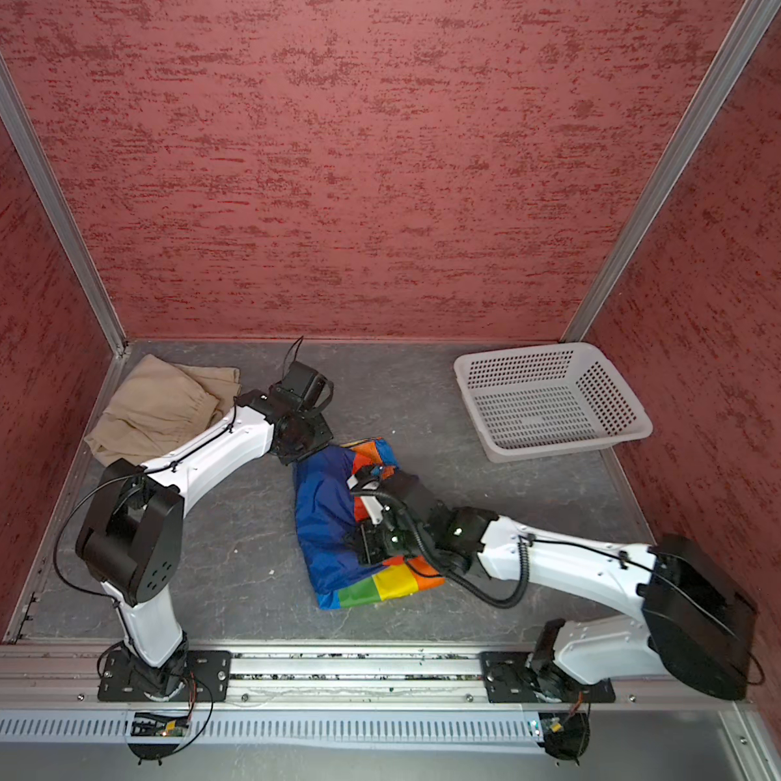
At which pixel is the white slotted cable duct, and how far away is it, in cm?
(522, 725), 71.8 cm
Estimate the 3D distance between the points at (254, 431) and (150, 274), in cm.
68.3
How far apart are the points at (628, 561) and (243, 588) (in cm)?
61.5
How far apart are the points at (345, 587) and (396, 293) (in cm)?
68.2
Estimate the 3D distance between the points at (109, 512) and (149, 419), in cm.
57.2
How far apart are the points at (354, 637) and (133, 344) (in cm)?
89.5
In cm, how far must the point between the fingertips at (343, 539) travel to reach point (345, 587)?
7.9
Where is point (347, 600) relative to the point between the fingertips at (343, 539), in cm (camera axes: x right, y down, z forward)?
0.5, 9.7, -1.6
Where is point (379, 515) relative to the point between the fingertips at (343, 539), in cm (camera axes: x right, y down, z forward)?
5.4, -6.0, -6.6
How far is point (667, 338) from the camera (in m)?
0.934
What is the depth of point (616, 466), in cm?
107.7
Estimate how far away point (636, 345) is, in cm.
102.8
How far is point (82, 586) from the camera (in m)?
0.843
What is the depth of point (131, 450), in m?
0.994
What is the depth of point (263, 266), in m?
1.092
